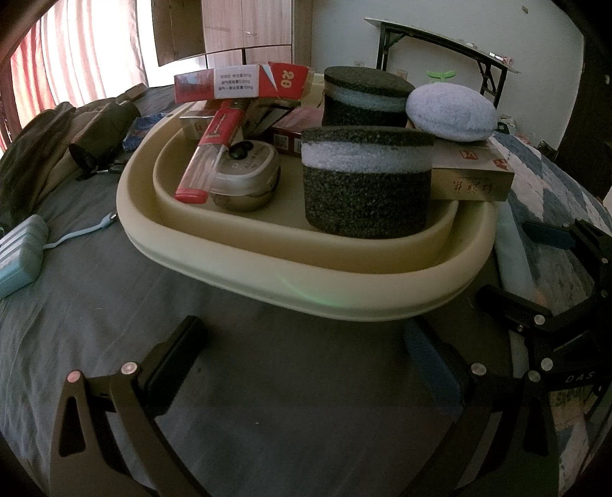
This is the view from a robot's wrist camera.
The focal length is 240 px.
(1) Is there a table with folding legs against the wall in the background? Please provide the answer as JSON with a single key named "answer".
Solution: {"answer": "yes"}
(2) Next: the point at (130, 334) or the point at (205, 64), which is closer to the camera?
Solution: The point at (130, 334)
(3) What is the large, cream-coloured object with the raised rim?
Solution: It is a plastic tray or basin that holds various small items.
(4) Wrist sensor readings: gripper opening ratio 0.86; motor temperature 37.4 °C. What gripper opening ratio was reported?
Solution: The ratio was 0.86.
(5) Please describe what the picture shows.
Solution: The picture shows a cream-coloured plastic container of small boxes, sponge-like cylinders and other items resting on a bed with a dark grey sheet, with black gripper parts visible at the edges of the view and furniture in the background.
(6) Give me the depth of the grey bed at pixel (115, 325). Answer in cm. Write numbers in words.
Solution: Ten centimetres
